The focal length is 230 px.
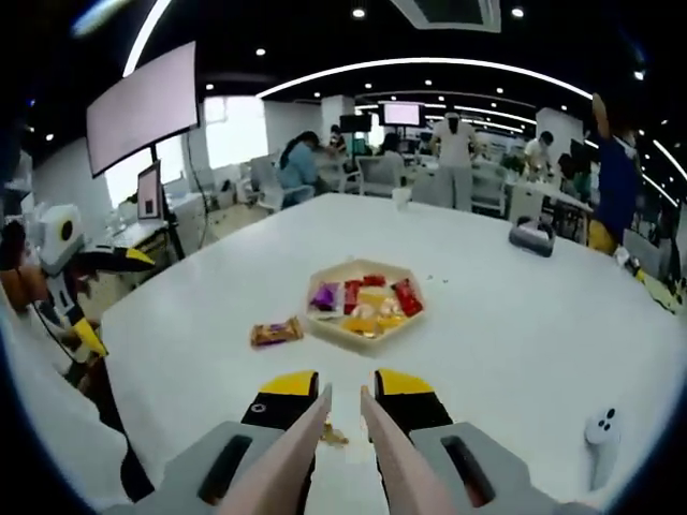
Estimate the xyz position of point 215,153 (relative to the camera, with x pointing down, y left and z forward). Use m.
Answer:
(-2.378, 2.809, 3.831)

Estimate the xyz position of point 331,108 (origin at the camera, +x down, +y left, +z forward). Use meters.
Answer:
(-4.197, 0.426, 5.042)

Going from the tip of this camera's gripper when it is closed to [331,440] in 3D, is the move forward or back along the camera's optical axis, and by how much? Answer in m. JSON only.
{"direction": "forward", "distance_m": 0.067}

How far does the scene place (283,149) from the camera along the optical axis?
6.110 ft

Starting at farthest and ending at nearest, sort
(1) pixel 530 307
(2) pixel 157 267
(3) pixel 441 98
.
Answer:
(3) pixel 441 98 > (2) pixel 157 267 > (1) pixel 530 307

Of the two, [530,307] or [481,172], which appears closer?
[530,307]

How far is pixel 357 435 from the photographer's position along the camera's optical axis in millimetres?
199

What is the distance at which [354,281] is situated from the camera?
427 mm

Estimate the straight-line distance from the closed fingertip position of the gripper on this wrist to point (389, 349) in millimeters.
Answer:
198

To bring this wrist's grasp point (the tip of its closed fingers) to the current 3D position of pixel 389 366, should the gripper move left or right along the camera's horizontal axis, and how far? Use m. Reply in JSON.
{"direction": "right", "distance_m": 0.045}

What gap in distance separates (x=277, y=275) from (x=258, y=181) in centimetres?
188.5

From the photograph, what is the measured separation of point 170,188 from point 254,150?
221.2 cm

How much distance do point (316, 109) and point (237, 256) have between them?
21.856 ft

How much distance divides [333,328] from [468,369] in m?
0.203

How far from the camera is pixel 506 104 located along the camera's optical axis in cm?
358.7

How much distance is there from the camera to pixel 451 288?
0.422 meters

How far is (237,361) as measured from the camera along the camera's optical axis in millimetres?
291

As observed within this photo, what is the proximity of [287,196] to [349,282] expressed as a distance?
169.9 cm

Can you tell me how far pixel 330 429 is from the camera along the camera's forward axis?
0.207m

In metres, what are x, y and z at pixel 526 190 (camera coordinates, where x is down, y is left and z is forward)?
(-0.812, -1.941, 1.795)

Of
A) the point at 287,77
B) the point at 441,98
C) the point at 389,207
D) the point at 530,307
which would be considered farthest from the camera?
the point at 441,98

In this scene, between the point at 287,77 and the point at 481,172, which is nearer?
the point at 481,172

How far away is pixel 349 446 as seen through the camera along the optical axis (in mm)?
187

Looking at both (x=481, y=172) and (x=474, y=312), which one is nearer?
(x=474, y=312)

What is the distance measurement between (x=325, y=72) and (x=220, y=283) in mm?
4521

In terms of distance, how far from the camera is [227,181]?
419.7 cm

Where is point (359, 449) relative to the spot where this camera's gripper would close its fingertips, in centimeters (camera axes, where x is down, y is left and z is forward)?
(14.1, -0.1, 5.6)
